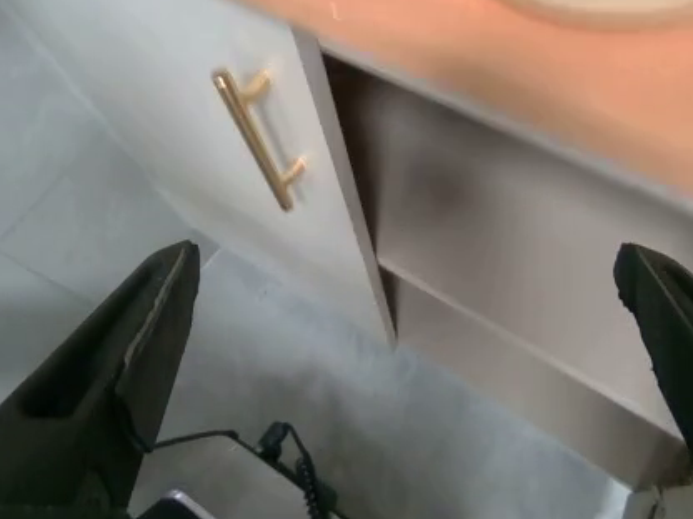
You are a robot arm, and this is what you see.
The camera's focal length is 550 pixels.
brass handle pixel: 257,138
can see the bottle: no
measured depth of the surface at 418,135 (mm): 612
